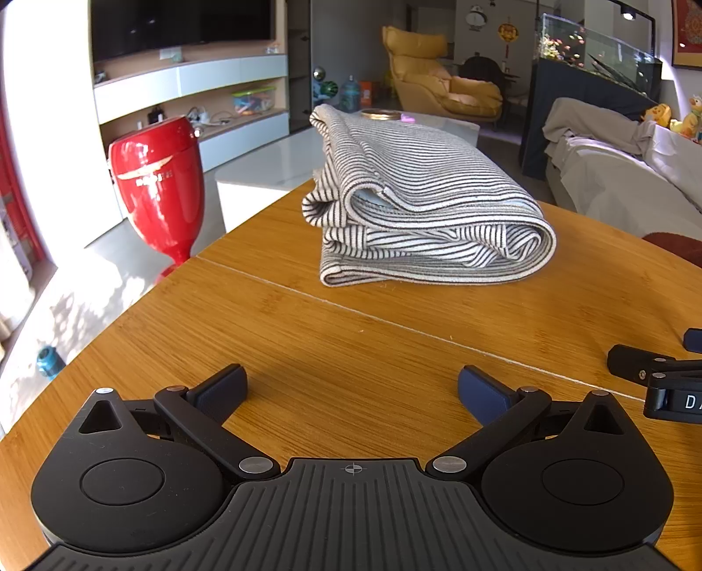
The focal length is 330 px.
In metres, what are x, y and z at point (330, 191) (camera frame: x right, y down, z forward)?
(-0.013, -0.061, 0.195)

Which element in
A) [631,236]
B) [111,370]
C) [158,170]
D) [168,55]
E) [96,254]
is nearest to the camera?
[111,370]

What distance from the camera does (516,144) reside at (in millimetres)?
2746

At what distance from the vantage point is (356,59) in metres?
3.44

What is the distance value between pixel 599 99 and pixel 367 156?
7.701ft

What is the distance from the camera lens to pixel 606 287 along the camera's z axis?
0.706 ft

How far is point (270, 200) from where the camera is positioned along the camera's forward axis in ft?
2.20

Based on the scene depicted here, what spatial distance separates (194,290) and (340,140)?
0.14 meters

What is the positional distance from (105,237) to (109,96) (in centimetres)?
75.9

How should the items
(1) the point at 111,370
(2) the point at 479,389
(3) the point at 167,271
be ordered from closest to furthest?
(2) the point at 479,389 → (1) the point at 111,370 → (3) the point at 167,271

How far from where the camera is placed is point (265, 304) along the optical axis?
0.20 metres

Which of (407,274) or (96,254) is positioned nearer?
(407,274)

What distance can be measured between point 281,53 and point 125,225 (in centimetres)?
184.0

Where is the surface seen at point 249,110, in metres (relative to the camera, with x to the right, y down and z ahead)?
(-0.820, -1.460, 2.287)

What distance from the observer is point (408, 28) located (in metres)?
4.55

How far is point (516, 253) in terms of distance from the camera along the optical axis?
0.21 meters

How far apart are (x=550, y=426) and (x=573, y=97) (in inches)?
93.71

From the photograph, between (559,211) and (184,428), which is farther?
(559,211)

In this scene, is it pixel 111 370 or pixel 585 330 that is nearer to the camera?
pixel 111 370

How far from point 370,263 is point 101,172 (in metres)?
1.74

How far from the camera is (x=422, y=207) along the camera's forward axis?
7.32 inches

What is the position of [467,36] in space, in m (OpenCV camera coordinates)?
(1.997, -4.360, 4.124)

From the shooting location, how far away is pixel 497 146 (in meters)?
2.57
